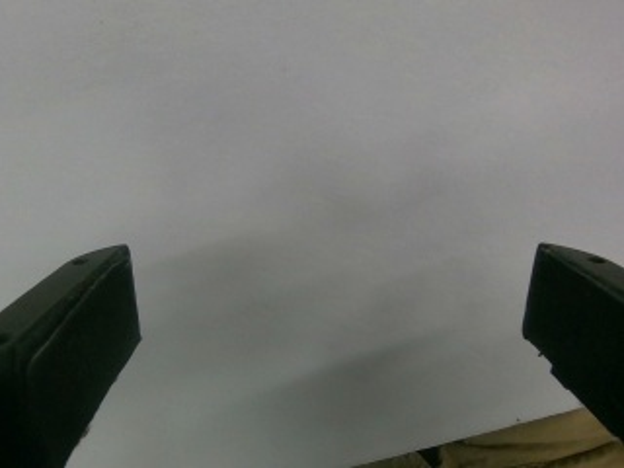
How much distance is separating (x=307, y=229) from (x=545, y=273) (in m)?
0.081

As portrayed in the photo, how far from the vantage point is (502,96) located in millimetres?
152

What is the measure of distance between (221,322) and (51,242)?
6.7cm

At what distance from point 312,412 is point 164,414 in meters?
0.058

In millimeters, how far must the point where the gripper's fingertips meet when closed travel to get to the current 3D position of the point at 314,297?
48

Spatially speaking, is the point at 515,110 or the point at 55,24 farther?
the point at 515,110

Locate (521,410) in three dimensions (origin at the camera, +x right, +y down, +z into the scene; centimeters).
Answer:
(8.6, 7.3, 17.9)

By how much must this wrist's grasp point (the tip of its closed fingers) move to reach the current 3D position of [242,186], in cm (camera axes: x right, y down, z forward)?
(-2.8, -2.4, 3.4)

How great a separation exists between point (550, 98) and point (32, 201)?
0.186 meters

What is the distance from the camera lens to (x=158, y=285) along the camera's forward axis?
152 millimetres

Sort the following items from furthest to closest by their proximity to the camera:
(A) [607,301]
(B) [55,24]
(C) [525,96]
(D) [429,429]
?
(D) [429,429], (C) [525,96], (B) [55,24], (A) [607,301]

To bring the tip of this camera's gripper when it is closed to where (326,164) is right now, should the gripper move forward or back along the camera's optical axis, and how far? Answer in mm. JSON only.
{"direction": "forward", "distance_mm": 36}

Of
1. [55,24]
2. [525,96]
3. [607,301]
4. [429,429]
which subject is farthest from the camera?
[429,429]

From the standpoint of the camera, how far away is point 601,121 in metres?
0.158

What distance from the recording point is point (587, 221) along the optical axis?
165 millimetres

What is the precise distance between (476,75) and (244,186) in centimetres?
8.9

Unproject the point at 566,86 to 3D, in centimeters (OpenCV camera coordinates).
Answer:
(9.0, -5.2, 15.4)

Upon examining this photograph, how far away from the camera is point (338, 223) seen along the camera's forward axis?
15.5cm

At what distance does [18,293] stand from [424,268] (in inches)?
5.88

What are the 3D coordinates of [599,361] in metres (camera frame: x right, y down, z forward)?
(0.051, 0.023, 0.078)

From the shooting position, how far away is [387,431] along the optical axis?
17.4 cm

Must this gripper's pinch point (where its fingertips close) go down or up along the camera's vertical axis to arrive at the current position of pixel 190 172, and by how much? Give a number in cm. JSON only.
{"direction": "up", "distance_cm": 2.9}

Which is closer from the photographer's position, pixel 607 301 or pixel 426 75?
pixel 607 301

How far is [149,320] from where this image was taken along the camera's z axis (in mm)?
154

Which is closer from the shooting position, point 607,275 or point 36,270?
point 607,275

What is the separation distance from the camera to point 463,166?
0.155 metres

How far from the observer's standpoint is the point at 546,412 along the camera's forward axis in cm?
18.0
